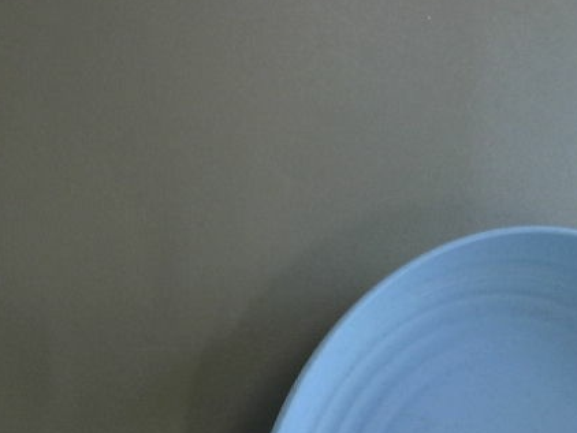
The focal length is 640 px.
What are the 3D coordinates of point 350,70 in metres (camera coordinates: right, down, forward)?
(0.024, -0.058, 0.254)

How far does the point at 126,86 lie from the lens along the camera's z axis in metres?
0.224

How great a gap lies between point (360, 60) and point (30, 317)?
6.14 inches

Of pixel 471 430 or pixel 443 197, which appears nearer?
pixel 471 430

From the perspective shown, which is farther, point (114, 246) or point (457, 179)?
point (457, 179)

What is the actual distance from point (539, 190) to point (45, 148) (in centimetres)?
19.6

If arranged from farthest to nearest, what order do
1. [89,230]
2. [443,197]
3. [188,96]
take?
1. [443,197]
2. [188,96]
3. [89,230]

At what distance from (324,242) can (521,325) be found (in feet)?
0.273

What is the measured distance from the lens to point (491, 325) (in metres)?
0.240

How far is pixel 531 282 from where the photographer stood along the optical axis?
0.241m

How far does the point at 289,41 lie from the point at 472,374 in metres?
0.144

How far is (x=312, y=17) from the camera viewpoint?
0.254 m

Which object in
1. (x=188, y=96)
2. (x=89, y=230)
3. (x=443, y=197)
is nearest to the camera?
(x=89, y=230)

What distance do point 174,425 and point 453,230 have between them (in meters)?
0.129

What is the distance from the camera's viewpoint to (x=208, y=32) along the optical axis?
0.782 ft

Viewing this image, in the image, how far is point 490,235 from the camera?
0.723ft

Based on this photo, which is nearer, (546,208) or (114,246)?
(114,246)

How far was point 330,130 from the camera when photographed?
0.806 feet

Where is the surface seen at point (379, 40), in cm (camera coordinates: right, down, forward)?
(3.7, -7.1, 26.1)

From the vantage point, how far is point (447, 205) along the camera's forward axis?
10.05 inches

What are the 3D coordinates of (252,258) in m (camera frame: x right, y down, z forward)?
(-0.013, 0.015, 0.225)

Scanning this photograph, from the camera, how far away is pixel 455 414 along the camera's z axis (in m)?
0.232

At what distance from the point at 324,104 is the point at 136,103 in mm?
72
